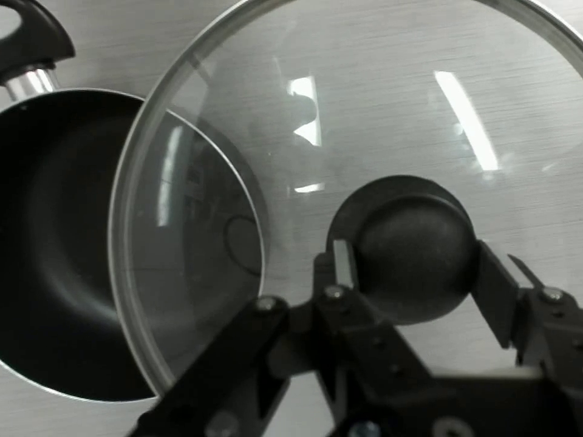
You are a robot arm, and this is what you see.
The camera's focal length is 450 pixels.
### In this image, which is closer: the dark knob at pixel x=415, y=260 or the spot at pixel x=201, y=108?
dark knob at pixel x=415, y=260

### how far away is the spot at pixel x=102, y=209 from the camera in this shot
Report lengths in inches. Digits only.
17.3

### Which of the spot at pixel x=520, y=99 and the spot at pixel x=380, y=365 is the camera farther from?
spot at pixel x=520, y=99

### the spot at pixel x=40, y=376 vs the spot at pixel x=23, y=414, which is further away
spot at pixel x=23, y=414

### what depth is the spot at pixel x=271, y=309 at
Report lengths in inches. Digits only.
4.6

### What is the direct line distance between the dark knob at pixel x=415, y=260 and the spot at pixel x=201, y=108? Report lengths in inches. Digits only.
4.7

